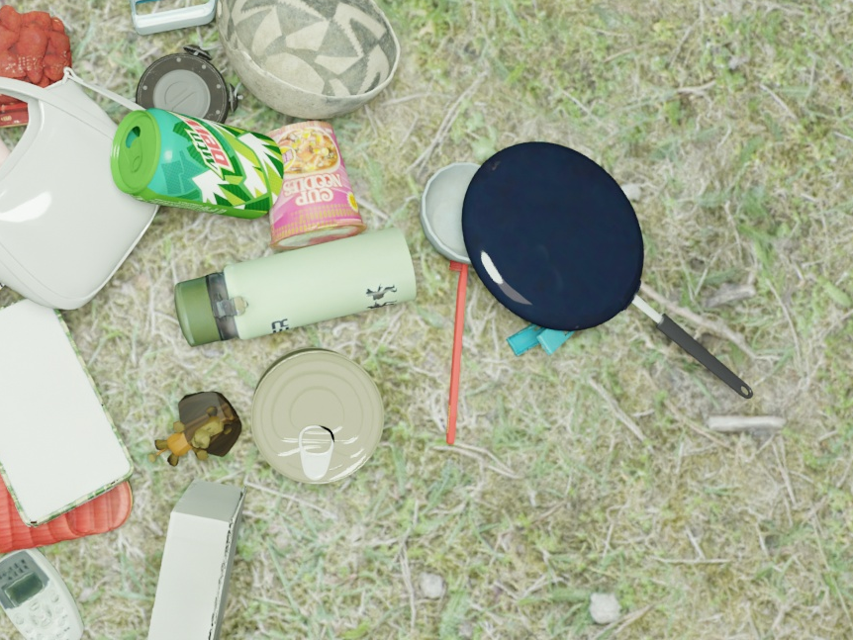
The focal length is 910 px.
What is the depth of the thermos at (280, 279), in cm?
89.0
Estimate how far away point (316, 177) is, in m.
0.839
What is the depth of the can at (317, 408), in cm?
89.8
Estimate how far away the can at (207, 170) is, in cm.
82.7
